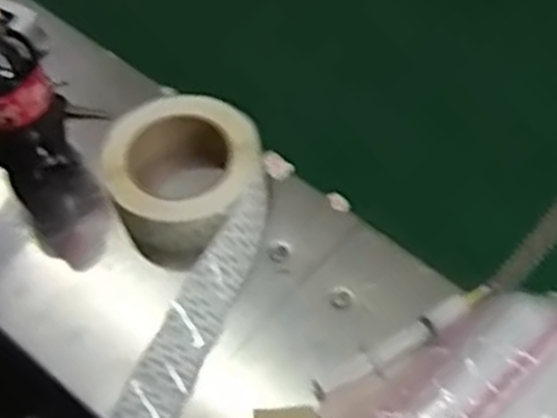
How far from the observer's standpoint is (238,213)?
1.927ft

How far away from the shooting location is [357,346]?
1.826 feet

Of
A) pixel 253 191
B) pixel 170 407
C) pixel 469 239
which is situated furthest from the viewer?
pixel 469 239

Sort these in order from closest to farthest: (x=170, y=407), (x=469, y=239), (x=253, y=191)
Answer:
1. (x=170, y=407)
2. (x=253, y=191)
3. (x=469, y=239)

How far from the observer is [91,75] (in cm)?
74.2

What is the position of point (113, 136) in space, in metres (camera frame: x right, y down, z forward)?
(-0.124, -0.054, 0.628)

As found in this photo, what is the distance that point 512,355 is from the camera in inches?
20.08

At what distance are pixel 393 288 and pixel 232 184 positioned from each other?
0.459 ft

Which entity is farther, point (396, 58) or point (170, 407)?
point (396, 58)

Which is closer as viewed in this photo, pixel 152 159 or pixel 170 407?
pixel 170 407

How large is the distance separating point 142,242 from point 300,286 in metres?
0.120

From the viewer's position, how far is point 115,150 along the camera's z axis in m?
0.628

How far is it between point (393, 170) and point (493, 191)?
0.103 meters

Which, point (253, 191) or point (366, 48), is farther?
point (366, 48)

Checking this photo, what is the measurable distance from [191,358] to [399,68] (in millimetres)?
429

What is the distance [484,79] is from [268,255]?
1.089 ft

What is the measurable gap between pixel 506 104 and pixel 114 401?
489mm

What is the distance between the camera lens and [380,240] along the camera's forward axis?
24.62 inches

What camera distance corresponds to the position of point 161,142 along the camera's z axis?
0.651 meters

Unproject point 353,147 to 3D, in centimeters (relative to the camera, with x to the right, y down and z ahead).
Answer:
(7.8, -6.2, 86.0)

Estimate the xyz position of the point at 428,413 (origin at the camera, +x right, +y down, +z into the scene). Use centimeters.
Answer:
(9.2, 12.5, 49.2)

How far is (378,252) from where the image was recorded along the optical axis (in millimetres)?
618

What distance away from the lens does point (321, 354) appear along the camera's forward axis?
55.9cm
